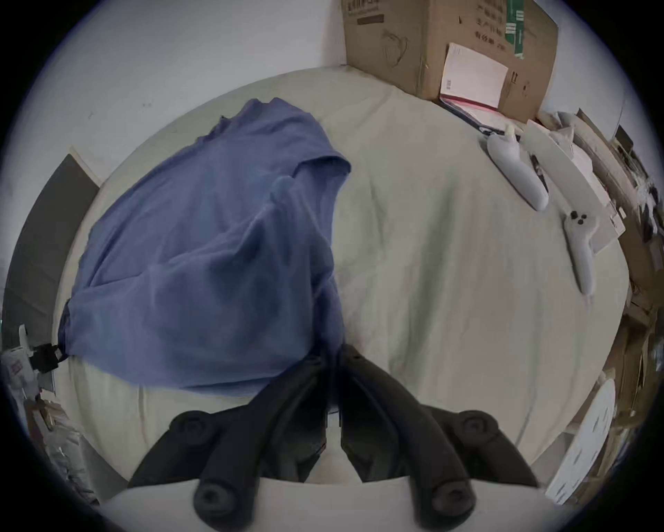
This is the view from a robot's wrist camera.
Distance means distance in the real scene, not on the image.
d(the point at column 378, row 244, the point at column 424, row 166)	12.3 cm
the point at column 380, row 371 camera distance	7.6 cm
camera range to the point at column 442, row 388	10.1 cm
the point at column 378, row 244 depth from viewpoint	15.0 cm
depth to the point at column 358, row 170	18.8 cm
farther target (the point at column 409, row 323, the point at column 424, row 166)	the point at column 424, row 166
